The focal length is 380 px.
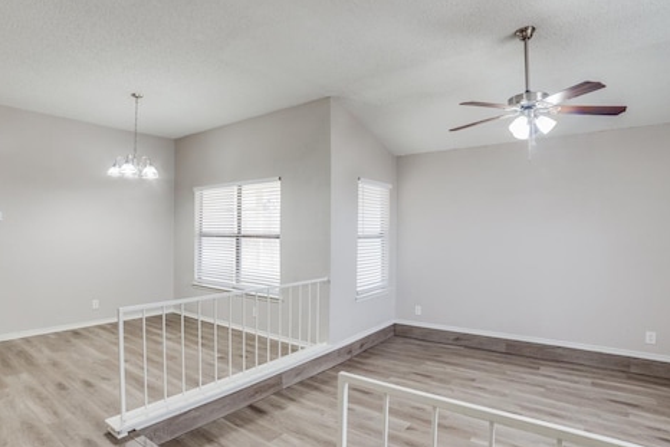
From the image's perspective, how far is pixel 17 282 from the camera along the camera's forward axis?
405cm

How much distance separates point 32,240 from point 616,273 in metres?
6.52

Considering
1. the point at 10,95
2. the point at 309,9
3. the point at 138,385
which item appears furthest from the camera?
the point at 10,95

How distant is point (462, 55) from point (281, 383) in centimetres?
319

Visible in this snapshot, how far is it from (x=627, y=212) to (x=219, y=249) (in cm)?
468

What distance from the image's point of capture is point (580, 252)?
14.4 ft

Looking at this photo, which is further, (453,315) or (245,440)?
(453,315)

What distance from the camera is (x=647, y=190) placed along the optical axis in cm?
415

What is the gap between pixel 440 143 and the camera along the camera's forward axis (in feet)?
16.1

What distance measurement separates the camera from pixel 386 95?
4030mm

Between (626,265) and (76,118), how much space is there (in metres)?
6.47

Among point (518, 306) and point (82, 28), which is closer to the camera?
point (82, 28)

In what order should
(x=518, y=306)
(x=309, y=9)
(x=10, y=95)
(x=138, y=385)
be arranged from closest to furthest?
(x=309, y=9)
(x=138, y=385)
(x=10, y=95)
(x=518, y=306)

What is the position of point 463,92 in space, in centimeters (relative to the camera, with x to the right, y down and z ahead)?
(124, -128, 390)

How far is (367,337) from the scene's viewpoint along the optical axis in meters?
4.61

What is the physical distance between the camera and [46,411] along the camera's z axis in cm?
249

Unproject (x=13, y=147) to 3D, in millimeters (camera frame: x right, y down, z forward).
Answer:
(-3746, -887, 4060)

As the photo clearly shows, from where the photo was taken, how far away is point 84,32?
2.58 m

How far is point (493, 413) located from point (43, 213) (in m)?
5.15

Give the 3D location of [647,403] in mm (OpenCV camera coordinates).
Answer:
(2553, 1490, 3394)

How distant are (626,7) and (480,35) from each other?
0.82 meters

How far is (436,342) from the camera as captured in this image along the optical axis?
499 centimetres

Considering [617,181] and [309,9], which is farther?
[617,181]
